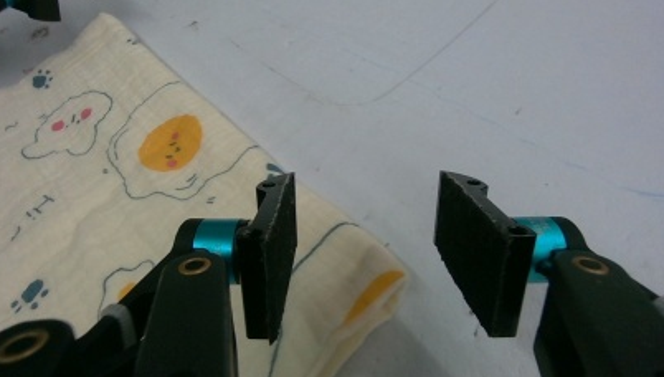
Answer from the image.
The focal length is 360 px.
Comparing the cloth seen at (104, 195) and the spot at pixel (347, 253), the more distant object is the cloth seen at (104, 195).
The distance of the cloth seen at (104, 195) from the spot at pixel (304, 81) is about 121 mm.
The camera's distance to the spot at pixel (304, 81) is greater than its distance to the spot at pixel (544, 119) by 45 mm.
